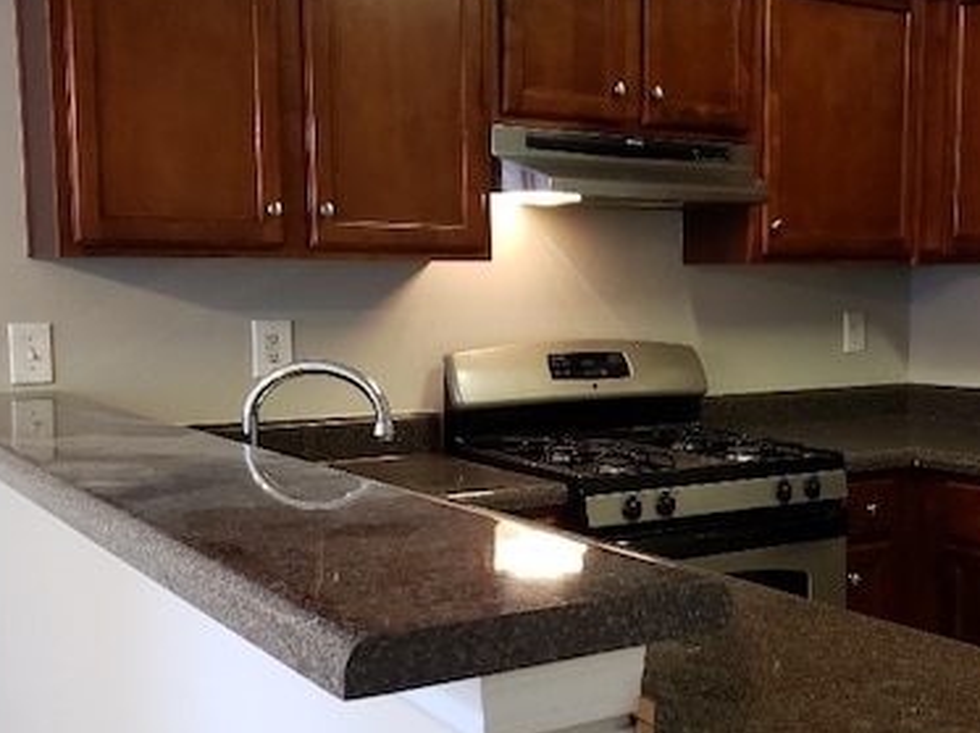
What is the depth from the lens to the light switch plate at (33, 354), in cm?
259.0
